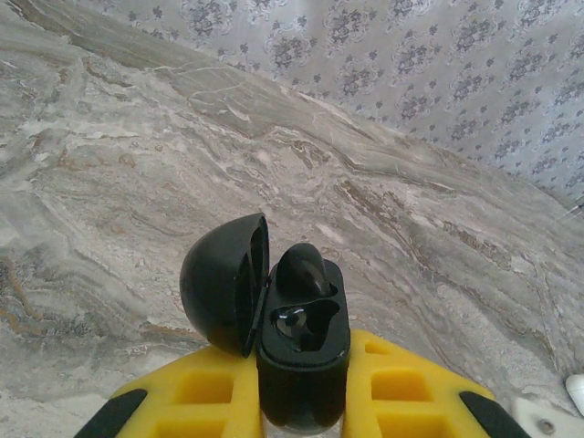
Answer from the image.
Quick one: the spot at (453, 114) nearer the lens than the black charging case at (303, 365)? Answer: nope
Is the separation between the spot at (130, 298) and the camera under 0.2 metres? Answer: nope
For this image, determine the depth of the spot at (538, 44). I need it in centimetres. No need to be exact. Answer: 53 centimetres.
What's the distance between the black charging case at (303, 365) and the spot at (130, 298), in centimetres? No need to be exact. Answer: Best guess: 21 centimetres.
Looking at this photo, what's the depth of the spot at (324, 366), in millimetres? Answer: Estimated at 68 millimetres.
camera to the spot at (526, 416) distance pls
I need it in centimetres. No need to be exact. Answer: The spot at (526, 416) sits about 33 centimetres away.
